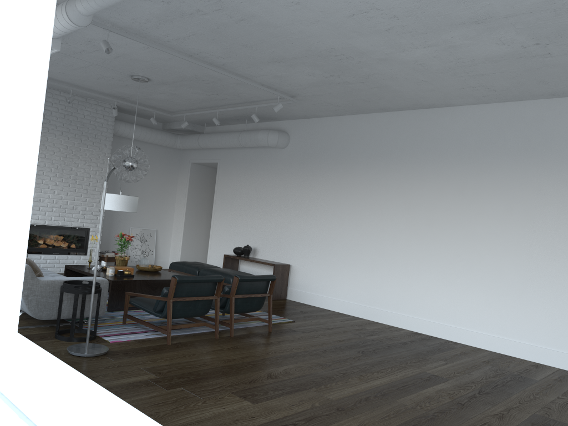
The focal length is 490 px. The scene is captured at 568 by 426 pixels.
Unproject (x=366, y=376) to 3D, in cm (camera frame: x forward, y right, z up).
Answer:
(460, 77, -153)

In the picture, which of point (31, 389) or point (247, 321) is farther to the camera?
point (247, 321)

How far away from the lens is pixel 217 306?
543 cm

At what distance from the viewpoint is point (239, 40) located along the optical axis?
5.25 meters

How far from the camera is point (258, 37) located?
16.7 ft

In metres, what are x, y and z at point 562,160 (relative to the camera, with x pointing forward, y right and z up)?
(5.92, 3.35, 0.64)

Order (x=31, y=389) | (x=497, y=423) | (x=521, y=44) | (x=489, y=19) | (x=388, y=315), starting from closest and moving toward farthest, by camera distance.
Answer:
(x=31, y=389)
(x=497, y=423)
(x=489, y=19)
(x=521, y=44)
(x=388, y=315)

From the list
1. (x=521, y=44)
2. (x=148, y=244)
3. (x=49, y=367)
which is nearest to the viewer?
(x=49, y=367)

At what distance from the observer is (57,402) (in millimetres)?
1833

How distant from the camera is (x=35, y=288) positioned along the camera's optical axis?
4.76 m

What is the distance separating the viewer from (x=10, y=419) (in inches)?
105

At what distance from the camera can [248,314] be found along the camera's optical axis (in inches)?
248

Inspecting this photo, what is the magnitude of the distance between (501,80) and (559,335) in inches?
120

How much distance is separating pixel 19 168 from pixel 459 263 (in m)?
5.60

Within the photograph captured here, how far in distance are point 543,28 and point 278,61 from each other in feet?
9.18

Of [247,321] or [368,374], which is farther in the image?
[247,321]

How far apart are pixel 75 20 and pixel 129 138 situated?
6.60 m

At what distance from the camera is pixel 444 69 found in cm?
545

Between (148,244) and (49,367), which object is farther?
(148,244)

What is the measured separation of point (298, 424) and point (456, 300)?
4.01m

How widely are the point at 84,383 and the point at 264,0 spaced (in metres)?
3.40

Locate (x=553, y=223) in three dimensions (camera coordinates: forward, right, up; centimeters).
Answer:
(593, 325, -12)

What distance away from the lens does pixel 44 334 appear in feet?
15.9
